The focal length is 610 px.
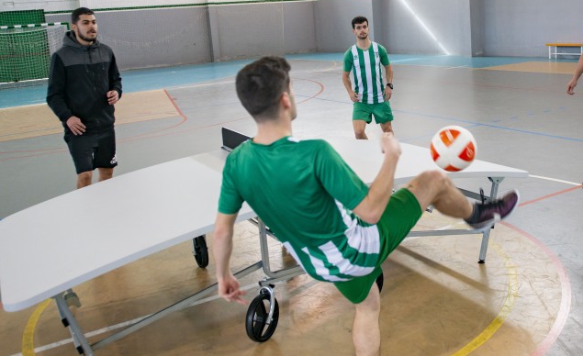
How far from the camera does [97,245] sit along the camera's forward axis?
3.56 metres

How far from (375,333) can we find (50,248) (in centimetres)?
199

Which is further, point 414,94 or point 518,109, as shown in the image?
point 414,94

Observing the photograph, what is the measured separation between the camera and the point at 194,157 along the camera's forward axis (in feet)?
17.9

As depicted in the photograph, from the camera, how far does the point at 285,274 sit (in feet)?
14.0

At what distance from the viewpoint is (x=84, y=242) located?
3.64 metres

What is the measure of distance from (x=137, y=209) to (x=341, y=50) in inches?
1004

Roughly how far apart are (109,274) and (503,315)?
329 cm

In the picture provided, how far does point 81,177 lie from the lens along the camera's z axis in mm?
6070

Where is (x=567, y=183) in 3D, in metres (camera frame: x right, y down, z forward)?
(3.00, 0.06, 6.53)

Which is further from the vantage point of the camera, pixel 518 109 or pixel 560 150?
pixel 518 109

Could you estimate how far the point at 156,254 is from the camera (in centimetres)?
573

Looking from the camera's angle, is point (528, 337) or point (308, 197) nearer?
point (308, 197)

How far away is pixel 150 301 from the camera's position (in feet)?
15.5

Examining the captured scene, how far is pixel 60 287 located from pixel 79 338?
0.52 meters

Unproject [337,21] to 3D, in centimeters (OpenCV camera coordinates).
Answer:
(213, -724, 2821)

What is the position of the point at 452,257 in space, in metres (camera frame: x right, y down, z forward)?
(1.34, 0.66, 5.01)

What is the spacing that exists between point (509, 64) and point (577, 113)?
8.28m

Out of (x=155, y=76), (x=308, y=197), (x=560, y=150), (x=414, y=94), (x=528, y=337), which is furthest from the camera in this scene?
(x=155, y=76)

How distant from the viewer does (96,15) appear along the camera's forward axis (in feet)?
82.5

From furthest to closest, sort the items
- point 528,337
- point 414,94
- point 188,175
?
point 414,94 > point 188,175 > point 528,337

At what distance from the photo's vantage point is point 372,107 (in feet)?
24.7

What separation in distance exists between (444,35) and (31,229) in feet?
67.8
